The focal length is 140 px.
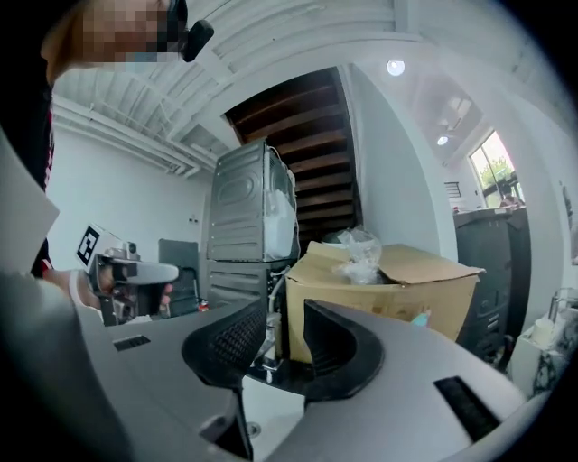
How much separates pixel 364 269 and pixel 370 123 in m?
1.264

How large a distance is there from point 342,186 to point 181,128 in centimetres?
228.3

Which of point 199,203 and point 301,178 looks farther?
point 199,203

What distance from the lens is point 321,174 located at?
72.98 inches

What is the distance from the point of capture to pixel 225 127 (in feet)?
4.403

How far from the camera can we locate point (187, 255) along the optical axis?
70.87 inches

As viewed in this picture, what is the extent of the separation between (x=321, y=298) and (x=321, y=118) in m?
1.707

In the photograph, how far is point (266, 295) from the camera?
2.217 ft

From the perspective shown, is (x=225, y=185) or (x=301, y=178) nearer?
(x=225, y=185)

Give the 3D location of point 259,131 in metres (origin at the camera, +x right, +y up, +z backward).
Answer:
(-0.363, 1.252, -1.477)

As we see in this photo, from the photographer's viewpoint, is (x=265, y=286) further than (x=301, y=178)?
No

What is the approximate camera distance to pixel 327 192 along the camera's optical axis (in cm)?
205.7

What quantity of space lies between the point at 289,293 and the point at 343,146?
179.2 centimetres

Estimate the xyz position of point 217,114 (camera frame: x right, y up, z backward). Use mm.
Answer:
(-789, 1292, -1134)

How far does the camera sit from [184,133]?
4.207 feet

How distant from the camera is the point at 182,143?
1.487 m

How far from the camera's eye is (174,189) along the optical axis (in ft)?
6.041

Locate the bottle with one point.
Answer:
(541, 332)
